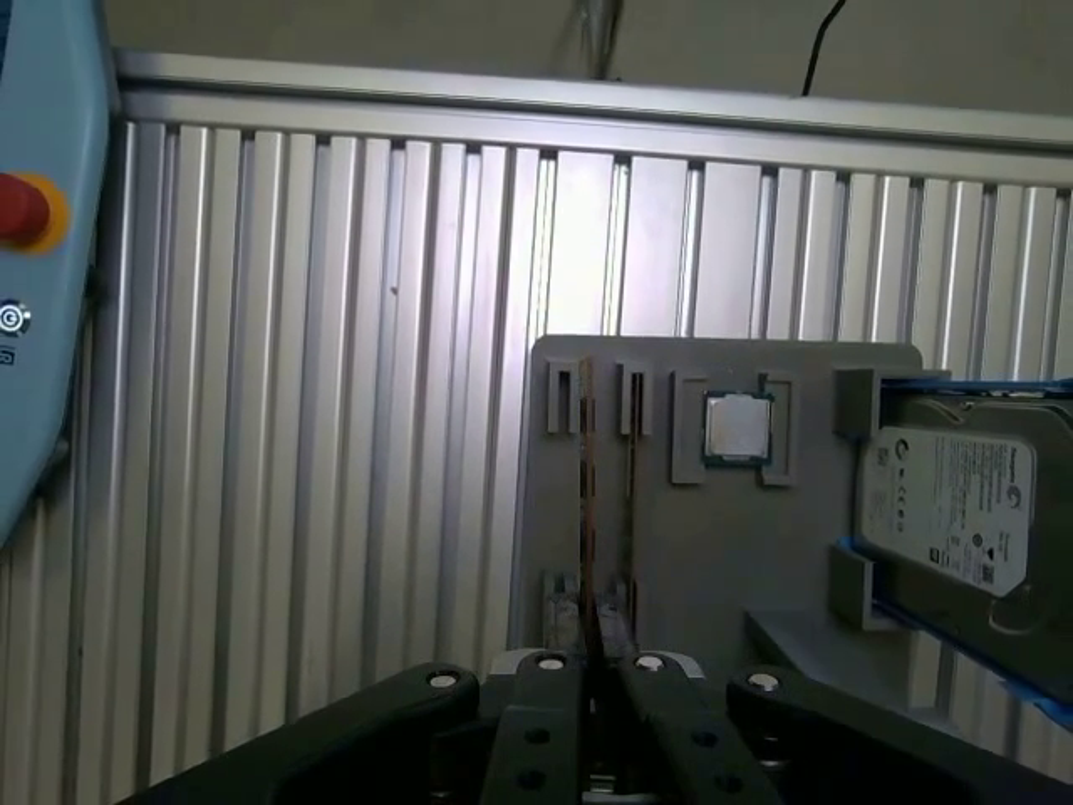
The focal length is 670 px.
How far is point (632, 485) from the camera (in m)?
0.339
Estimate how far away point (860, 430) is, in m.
0.317
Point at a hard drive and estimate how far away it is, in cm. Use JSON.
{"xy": [966, 465], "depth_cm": 25.8}
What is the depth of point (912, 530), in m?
0.290
